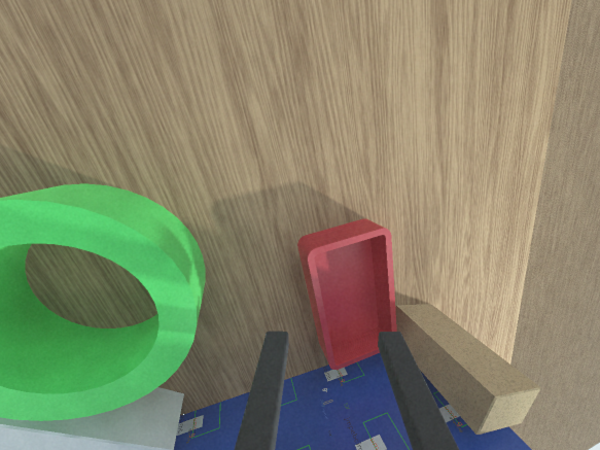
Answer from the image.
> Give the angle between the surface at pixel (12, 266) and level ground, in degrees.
90 deg
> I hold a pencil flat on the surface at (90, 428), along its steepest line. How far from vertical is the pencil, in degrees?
0 deg
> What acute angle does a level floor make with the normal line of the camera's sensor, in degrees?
69 deg
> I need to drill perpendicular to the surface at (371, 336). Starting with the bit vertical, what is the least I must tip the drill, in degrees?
89 deg
